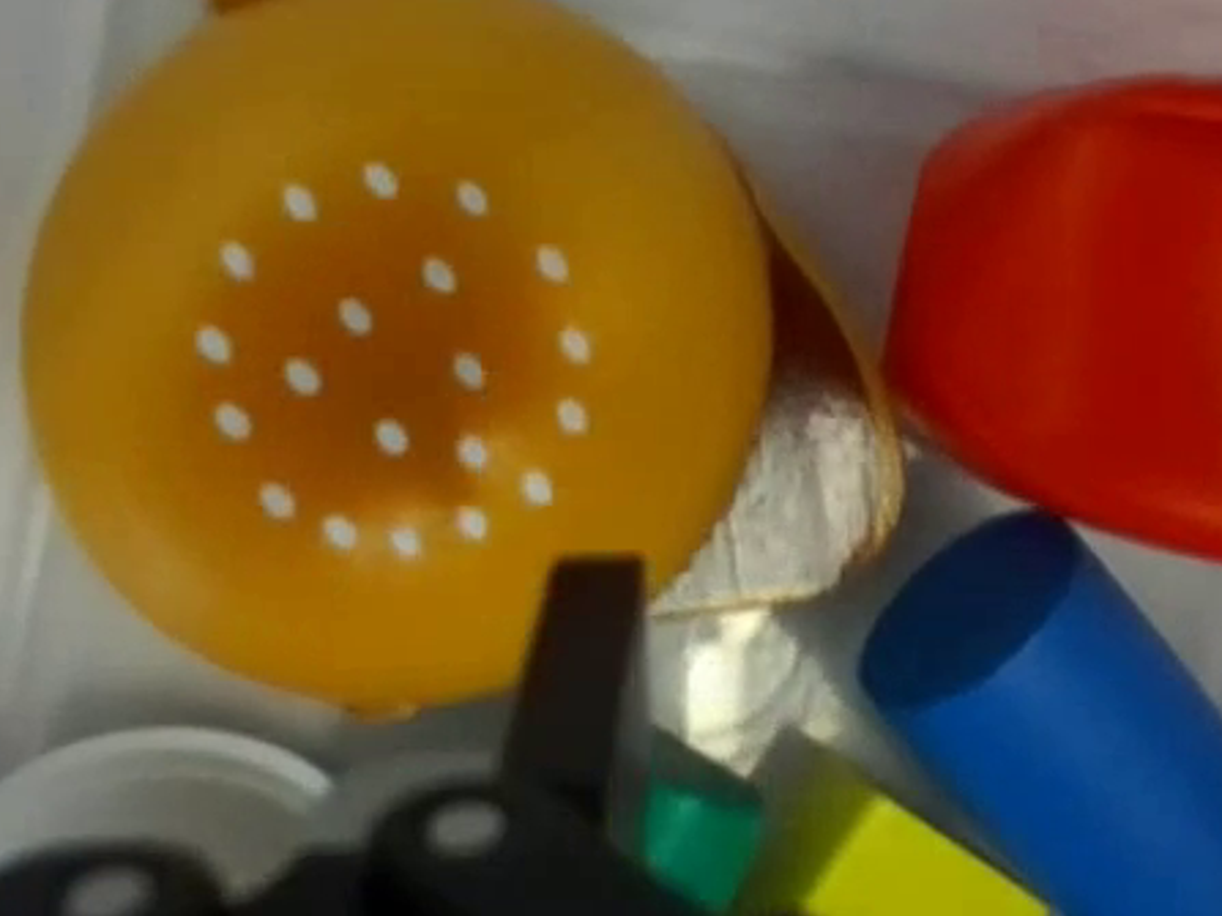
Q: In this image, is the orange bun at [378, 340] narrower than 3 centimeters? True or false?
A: False.
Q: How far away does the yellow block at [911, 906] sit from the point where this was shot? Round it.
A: Approximately 22 centimeters.
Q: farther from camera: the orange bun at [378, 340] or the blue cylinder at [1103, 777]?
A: The blue cylinder.
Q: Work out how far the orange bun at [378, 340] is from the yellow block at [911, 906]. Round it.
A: Approximately 9 centimeters.
